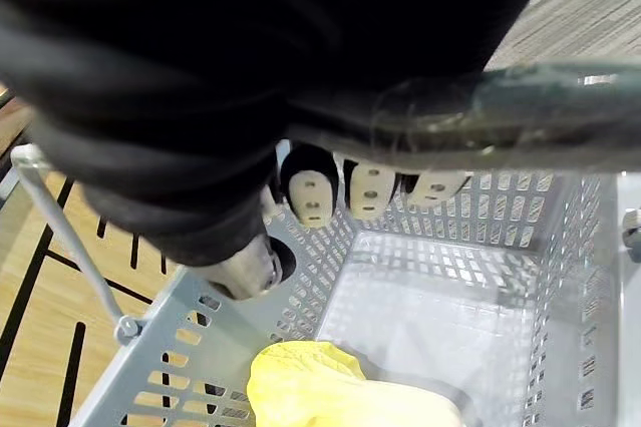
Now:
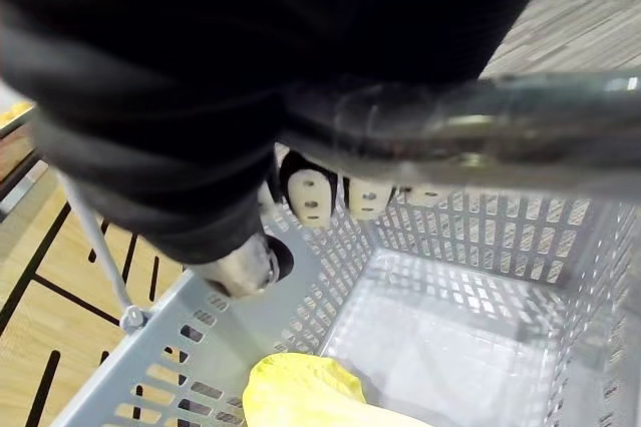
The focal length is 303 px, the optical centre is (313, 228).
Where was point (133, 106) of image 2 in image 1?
on the gripper
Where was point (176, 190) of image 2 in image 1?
on the gripper
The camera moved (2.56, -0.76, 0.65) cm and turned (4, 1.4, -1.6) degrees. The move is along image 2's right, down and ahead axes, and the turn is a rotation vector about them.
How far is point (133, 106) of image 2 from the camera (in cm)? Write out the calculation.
Match in image 1: it moves with the camera, so can't triangulate
Depth ≈ 4.9 cm
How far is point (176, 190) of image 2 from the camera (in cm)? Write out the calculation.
Match in image 1: it moves with the camera, so can't triangulate
Depth ≈ 6.3 cm
